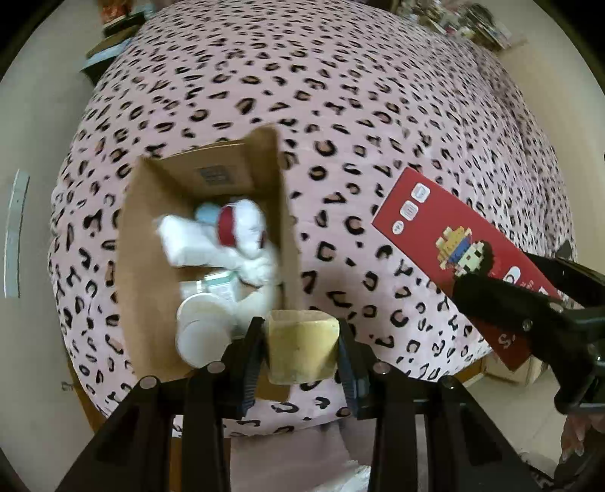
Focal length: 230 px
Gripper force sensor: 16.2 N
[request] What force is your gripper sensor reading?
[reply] 16.2 N
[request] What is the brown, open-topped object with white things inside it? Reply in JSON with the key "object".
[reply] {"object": "cardboard box"}
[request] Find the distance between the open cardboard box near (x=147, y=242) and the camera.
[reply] 202 millimetres.
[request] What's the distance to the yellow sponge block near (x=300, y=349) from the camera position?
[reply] The camera is 95 millimetres from the yellow sponge block near (x=300, y=349).
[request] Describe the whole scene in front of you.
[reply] A surface covered in pink fabric with a dark leopard print fills most of the view, and an open cardboard box holding mostly white items sits on it. Black gripper jaws at the bottom hold a pale yellow block near the box. On the right, another black gripper is by a red card or packet with a colourful pixel-style picture on it.
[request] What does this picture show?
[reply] It shows a gripper holding a pale yellow block near an open box of mostly white items on a leopard-print cloth, with a red card or packet by a second gripper on the right.
